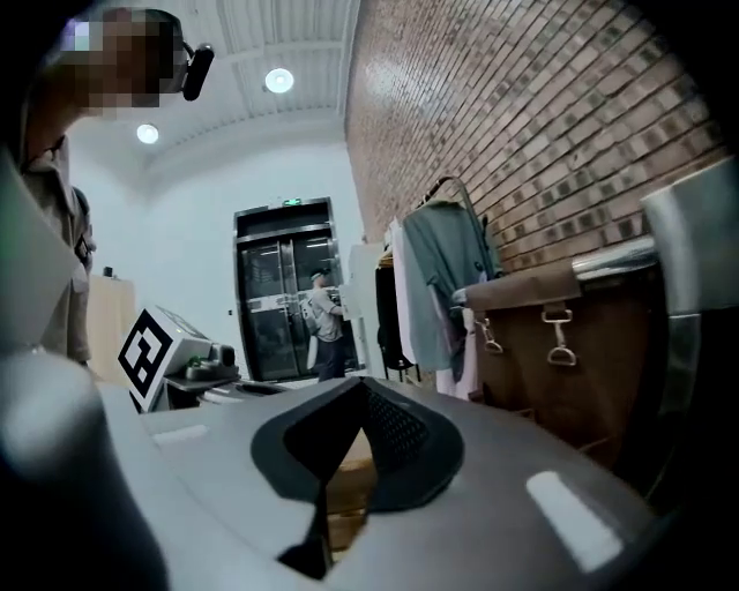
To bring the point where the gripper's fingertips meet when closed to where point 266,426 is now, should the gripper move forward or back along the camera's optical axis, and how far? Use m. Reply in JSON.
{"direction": "back", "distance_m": 0.058}

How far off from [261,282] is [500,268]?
326.7 centimetres

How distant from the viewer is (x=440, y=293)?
532 millimetres

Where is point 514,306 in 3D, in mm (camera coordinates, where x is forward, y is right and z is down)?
(160, 166, 17)

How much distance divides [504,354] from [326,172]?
13.194 feet

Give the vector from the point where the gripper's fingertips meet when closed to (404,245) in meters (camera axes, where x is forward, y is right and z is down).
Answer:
(0.449, 0.134, -0.204)

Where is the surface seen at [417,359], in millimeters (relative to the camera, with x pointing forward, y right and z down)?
(506, 159, 212)

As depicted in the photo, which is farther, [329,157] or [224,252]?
[329,157]

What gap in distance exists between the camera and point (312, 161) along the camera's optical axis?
310.8 centimetres

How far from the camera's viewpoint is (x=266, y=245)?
114.56 inches

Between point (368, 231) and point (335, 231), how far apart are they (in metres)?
0.662

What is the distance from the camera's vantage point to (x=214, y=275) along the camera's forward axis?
2446mm

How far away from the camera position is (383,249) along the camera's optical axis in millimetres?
2177

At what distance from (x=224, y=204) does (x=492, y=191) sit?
398.4 centimetres

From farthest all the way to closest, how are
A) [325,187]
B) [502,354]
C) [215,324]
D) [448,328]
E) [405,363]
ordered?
1. [325,187]
2. [215,324]
3. [405,363]
4. [448,328]
5. [502,354]

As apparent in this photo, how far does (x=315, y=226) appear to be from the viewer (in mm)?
2990

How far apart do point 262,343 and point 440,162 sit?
10.965ft

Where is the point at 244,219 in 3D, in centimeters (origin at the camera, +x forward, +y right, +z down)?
(276.2, -229.2, -134.5)

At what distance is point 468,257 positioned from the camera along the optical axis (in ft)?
1.879

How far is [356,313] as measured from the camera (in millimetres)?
2005

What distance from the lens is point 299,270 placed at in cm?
298.7

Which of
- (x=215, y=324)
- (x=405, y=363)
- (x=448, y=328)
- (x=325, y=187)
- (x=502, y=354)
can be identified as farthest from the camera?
(x=325, y=187)

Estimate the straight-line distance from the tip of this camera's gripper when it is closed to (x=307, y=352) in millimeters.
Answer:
3065

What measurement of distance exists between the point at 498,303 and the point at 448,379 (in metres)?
0.570

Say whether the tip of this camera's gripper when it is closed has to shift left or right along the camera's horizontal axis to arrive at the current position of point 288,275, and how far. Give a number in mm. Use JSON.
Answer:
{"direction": "left", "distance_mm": 1375}

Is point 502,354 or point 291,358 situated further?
point 291,358

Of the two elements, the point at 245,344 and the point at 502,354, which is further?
the point at 245,344
